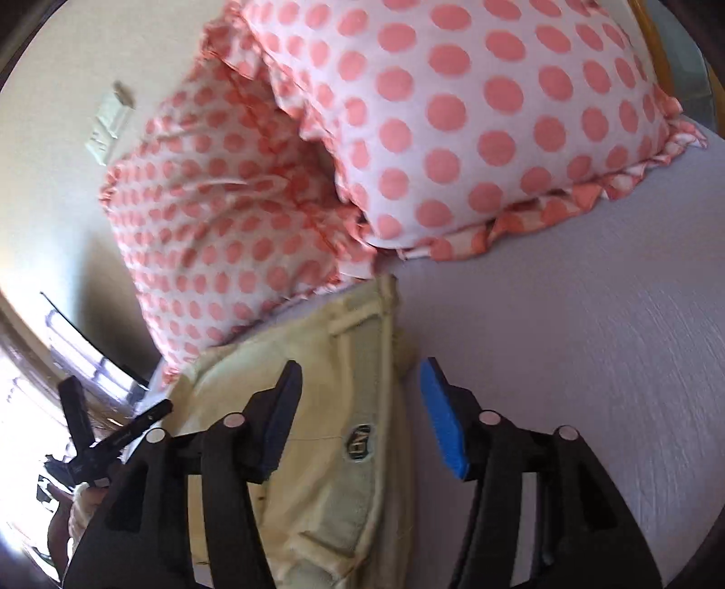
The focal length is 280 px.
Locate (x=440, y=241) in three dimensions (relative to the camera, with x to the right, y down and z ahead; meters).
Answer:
(0.065, -0.045, 0.223)

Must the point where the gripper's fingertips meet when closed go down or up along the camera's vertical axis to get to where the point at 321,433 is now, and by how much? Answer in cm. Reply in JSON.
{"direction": "down", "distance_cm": 4.5}

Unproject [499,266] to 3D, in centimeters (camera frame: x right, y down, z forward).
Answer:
(10.0, -2.1, 18.6)

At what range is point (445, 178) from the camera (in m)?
0.184

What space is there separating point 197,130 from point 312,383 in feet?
1.095

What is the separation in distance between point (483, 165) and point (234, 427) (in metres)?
0.203

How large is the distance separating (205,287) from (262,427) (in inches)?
12.37

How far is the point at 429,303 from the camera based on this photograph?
0.205m

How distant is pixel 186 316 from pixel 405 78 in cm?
39.2

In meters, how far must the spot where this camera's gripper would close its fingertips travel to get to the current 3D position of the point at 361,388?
0.028

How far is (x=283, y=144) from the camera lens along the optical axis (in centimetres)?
31.5

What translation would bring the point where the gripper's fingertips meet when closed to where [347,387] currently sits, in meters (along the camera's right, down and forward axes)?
(-0.010, 0.019, 0.032)

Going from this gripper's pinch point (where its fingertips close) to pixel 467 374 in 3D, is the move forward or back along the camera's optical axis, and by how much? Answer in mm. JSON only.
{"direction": "forward", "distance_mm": 21}

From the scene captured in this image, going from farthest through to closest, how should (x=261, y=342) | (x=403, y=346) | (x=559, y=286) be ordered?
(x=261, y=342) > (x=403, y=346) > (x=559, y=286)

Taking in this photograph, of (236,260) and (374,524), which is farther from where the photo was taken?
(236,260)

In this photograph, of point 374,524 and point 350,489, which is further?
point 350,489

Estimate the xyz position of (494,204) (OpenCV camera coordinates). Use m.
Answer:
(0.100, -0.069, 0.187)

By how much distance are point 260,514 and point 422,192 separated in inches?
10.02

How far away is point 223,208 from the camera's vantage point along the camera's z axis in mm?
321

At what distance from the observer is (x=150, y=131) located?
0.265 meters

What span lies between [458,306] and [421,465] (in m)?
0.109

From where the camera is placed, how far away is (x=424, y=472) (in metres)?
0.123

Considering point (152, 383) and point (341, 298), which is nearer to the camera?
point (341, 298)

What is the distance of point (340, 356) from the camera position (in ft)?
0.581

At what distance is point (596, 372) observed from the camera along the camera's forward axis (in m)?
0.100

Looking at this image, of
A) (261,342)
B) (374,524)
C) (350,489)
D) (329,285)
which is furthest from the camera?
(329,285)

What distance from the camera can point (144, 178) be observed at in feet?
0.990
